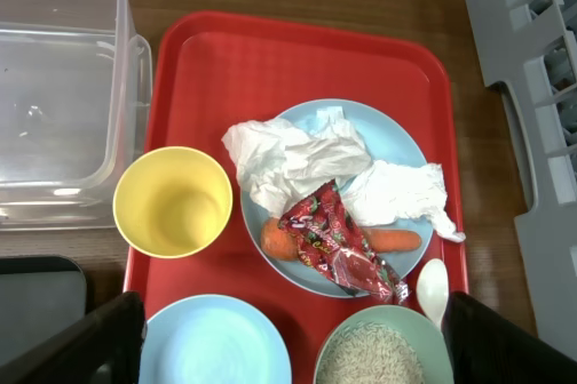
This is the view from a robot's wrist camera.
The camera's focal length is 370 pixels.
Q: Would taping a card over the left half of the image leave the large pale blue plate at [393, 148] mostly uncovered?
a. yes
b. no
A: a. yes
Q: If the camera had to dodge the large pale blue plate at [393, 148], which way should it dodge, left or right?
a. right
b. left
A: b. left
